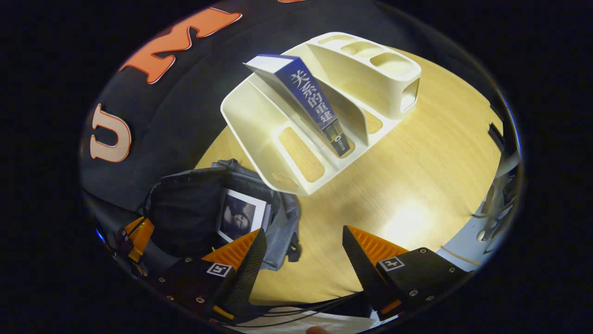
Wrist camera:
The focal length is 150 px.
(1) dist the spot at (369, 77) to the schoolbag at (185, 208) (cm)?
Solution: 45.2
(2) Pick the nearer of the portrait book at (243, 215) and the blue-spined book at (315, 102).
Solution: blue-spined book
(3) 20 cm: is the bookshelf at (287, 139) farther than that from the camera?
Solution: yes
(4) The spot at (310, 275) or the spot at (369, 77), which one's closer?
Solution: spot at (369, 77)
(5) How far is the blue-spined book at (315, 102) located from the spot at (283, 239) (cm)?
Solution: 28.5
